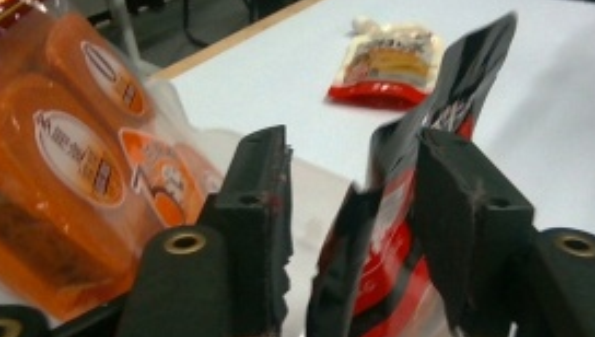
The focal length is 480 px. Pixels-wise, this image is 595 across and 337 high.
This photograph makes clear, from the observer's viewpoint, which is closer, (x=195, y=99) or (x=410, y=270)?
(x=410, y=270)

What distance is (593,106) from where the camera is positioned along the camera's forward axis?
0.390 meters

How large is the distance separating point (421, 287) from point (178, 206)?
9.9cm

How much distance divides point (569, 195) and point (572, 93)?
0.146 metres

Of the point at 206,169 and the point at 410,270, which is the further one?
the point at 206,169

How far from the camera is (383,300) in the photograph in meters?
0.129

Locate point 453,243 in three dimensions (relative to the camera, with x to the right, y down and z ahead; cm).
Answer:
(2.7, 1.3, 8.1)

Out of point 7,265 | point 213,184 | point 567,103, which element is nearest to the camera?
point 7,265

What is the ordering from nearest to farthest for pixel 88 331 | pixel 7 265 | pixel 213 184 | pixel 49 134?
pixel 88 331
pixel 7 265
pixel 49 134
pixel 213 184

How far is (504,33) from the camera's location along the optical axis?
13.9 cm

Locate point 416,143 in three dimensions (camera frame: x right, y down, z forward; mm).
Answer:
(25, -5, 99)

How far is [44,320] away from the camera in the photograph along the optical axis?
0.061 m

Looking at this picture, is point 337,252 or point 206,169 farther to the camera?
point 206,169

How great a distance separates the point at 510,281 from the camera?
2.93 inches

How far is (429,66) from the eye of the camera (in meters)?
0.437

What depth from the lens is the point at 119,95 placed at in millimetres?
196

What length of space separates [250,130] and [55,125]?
0.796ft

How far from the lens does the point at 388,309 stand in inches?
5.15

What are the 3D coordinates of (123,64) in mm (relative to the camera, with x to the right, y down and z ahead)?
(-80, -48, 218)

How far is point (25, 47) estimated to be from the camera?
161mm

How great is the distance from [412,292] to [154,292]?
0.087 meters

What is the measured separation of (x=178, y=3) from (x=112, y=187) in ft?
8.088

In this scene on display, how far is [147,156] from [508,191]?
0.148 meters
